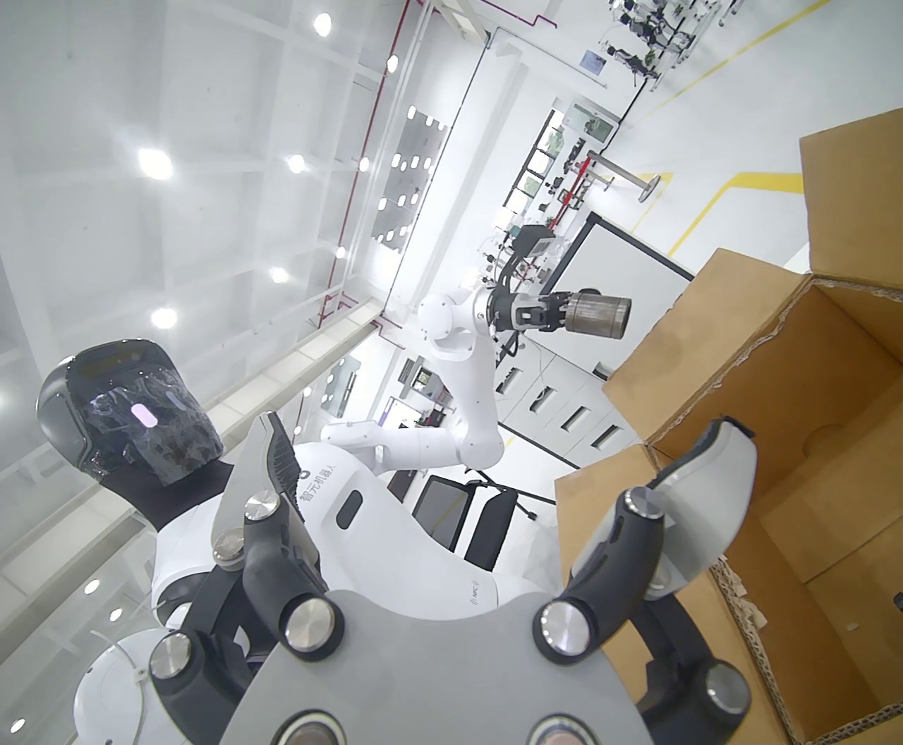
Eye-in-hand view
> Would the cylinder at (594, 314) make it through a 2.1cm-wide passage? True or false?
False
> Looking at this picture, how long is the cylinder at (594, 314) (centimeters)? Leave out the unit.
7.5
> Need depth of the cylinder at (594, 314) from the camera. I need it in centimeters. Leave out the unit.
43.5
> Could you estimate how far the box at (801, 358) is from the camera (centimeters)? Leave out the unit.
32.2
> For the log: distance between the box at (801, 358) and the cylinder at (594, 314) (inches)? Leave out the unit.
8.0
